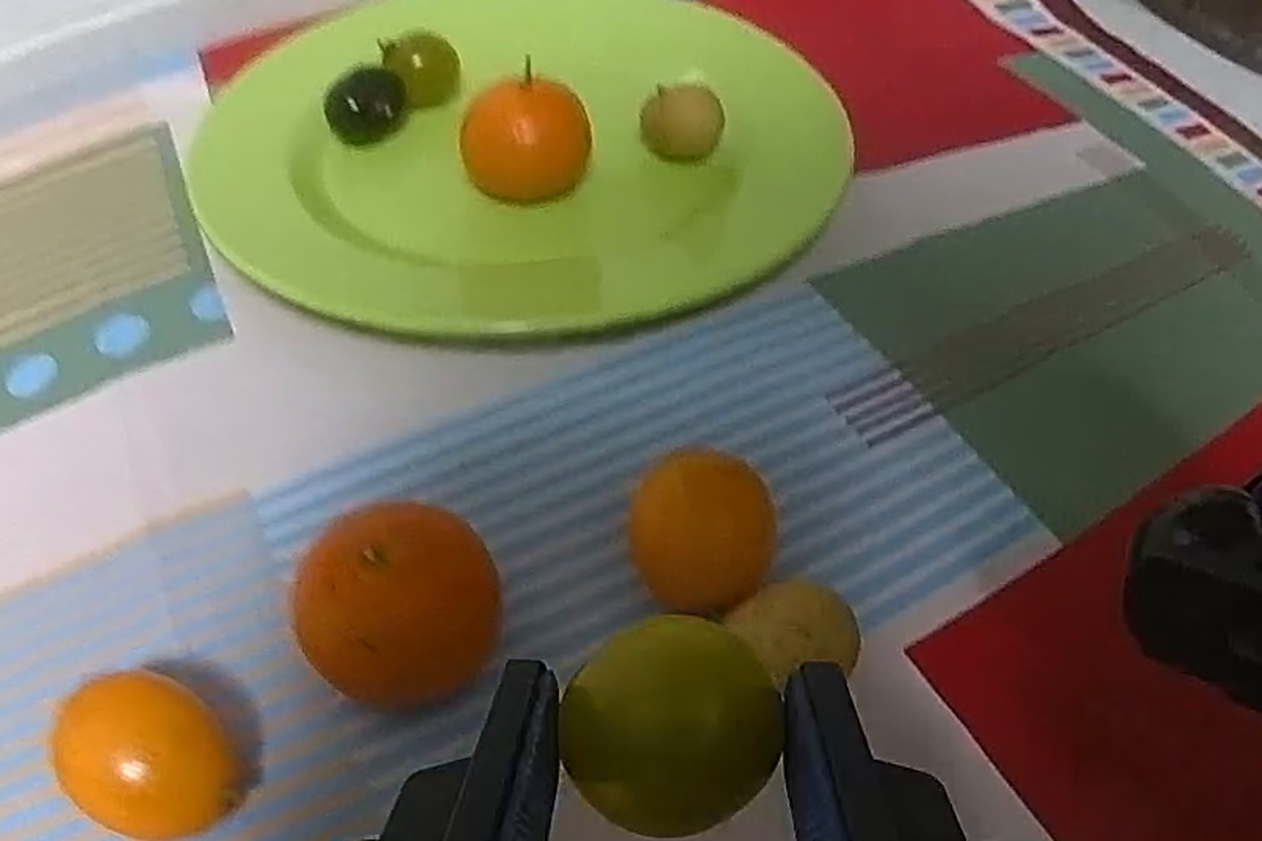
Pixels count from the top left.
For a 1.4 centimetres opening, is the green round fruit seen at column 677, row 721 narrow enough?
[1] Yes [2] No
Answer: [2]
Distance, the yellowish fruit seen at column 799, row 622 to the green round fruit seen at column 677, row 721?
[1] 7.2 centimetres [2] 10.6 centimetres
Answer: [1]
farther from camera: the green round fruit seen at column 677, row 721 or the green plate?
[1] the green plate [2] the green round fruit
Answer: [1]
